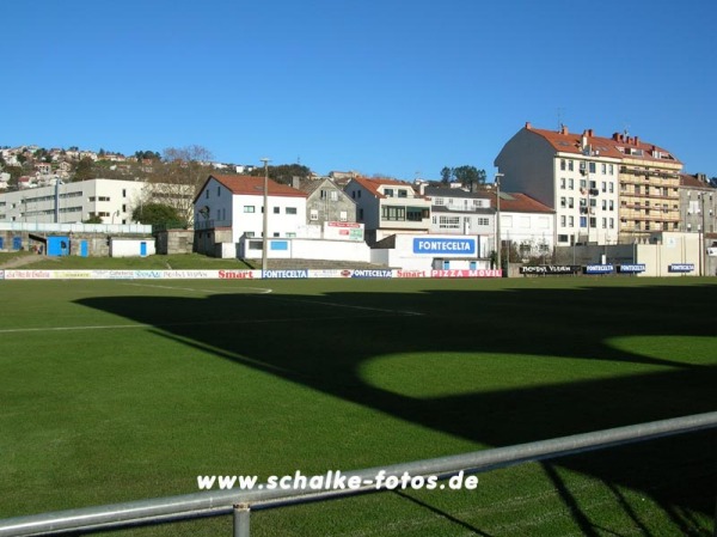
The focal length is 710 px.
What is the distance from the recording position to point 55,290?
138ft

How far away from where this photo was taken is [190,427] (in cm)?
868

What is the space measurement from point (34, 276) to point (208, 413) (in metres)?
55.0

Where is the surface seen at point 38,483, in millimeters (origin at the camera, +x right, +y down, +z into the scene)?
(-2909, 1957, 6445)

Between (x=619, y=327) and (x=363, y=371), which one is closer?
(x=363, y=371)

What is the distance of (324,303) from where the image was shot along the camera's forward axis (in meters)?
32.0

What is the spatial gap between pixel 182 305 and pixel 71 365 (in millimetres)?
16152

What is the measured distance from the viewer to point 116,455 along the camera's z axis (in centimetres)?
740

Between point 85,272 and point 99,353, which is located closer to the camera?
point 99,353

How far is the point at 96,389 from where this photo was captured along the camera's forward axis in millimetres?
11320

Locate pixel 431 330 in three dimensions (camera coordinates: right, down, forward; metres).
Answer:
(2.12, 1.79, 20.41)

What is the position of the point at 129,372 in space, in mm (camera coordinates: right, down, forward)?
(-4213, 1914, 13039)

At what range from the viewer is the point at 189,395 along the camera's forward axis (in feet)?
35.6

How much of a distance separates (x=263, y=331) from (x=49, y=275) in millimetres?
45815

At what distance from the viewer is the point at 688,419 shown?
3.72 meters

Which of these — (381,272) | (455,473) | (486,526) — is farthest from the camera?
(381,272)

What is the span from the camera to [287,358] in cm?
1488

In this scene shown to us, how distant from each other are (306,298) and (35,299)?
500 inches

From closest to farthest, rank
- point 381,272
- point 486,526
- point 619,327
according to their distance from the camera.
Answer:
point 486,526 < point 619,327 < point 381,272

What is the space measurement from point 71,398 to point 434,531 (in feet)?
24.3

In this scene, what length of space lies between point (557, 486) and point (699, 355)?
10.7m

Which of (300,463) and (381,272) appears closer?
(300,463)

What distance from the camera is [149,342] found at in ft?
57.5
